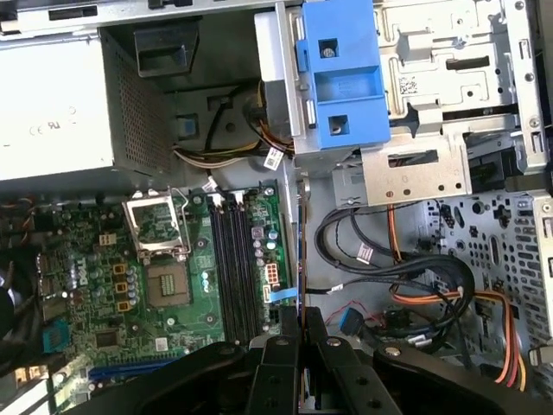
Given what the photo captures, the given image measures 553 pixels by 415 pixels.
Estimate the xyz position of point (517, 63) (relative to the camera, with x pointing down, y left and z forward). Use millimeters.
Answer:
(-83, -135, 190)

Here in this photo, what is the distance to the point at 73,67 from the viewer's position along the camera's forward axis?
0.20 m

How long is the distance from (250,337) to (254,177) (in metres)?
0.16

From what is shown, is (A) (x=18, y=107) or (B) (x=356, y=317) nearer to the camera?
(A) (x=18, y=107)

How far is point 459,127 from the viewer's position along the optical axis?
7.68 inches

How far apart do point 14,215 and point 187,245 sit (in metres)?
0.15

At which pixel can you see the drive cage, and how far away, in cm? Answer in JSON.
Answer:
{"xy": [414, 105], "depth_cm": 19.6}

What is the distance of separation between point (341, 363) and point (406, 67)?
6.72 inches

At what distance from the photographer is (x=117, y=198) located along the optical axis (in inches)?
13.57

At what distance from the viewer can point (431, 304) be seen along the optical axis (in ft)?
1.12

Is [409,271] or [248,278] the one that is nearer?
[409,271]

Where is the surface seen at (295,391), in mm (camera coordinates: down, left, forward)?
(42, -4, 80)

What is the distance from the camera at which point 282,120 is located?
0.28m

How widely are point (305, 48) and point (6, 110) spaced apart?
0.18 meters

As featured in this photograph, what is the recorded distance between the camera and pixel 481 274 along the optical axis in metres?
0.27

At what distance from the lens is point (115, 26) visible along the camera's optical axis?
203 mm

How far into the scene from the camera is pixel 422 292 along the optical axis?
342mm

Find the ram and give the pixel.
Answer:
(299, 251)
